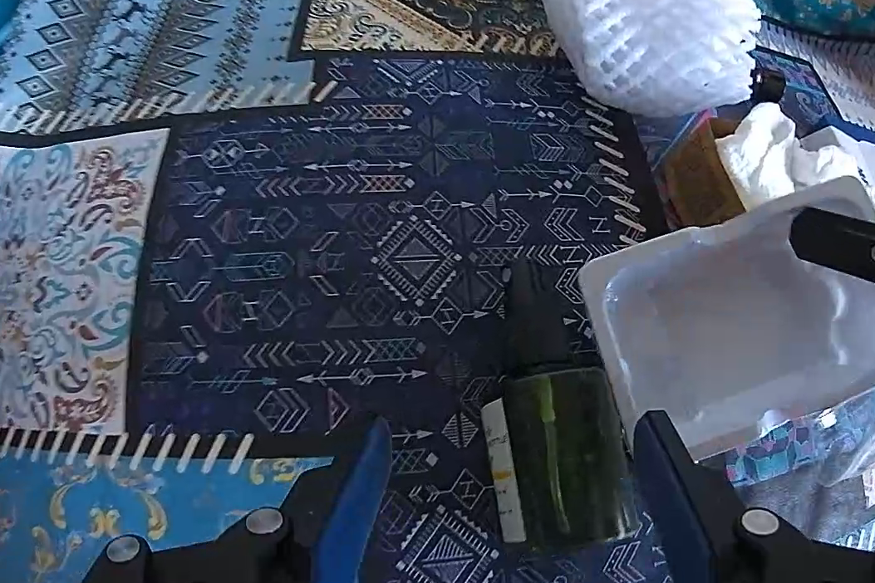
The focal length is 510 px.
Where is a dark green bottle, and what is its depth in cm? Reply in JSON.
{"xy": [564, 431], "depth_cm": 13.8}
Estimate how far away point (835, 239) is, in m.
0.13
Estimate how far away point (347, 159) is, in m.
0.20
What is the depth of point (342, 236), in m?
0.18
